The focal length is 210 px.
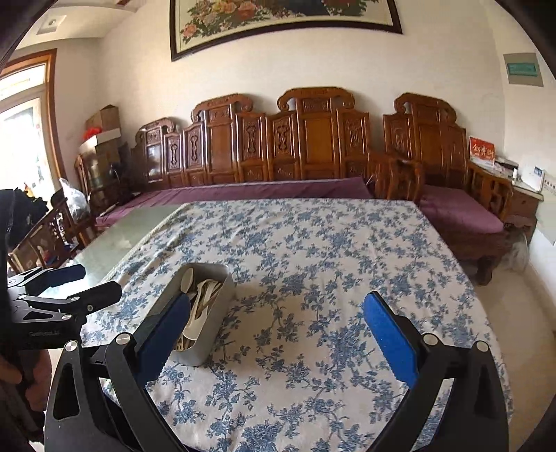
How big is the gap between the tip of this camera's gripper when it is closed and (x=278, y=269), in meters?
0.354

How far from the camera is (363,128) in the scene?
1.201 m

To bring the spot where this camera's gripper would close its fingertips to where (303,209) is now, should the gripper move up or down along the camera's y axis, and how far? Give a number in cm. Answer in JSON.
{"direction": "up", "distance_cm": 12.4}

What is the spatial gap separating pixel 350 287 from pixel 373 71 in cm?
145.2

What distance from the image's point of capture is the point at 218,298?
350 millimetres

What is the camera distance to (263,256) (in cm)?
52.7

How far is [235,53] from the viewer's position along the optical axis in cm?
114.0

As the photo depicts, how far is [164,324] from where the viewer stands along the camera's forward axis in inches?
3.31

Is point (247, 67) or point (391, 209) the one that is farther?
point (247, 67)

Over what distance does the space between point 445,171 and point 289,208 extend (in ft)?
4.070

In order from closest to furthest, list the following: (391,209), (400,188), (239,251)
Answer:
(239,251), (391,209), (400,188)

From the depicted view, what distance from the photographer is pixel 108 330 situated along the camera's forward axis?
332mm

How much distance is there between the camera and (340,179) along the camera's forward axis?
130.3cm

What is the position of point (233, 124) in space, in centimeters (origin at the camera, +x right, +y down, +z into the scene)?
(-31.2, -79.6, 138.3)

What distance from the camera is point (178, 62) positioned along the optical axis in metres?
1.212

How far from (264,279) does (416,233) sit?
1.504 ft

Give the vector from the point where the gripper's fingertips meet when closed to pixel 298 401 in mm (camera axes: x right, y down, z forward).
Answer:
(28, 192, 99)

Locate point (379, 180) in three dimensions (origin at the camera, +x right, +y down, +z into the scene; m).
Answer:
(0.532, -0.280, 0.995)

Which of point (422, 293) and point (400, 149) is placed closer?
point (422, 293)

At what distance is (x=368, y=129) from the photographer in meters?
1.191

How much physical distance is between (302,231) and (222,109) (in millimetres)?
1270

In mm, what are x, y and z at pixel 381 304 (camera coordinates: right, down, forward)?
(54, 36, 98)

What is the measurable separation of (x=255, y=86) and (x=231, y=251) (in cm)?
131.0

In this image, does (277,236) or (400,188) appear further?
(400,188)

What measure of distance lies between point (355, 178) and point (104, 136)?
219.5 cm

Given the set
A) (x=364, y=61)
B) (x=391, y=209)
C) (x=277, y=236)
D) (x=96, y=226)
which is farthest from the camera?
(x=96, y=226)

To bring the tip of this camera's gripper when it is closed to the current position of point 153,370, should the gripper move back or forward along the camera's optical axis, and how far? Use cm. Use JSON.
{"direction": "back", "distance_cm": 6.3}
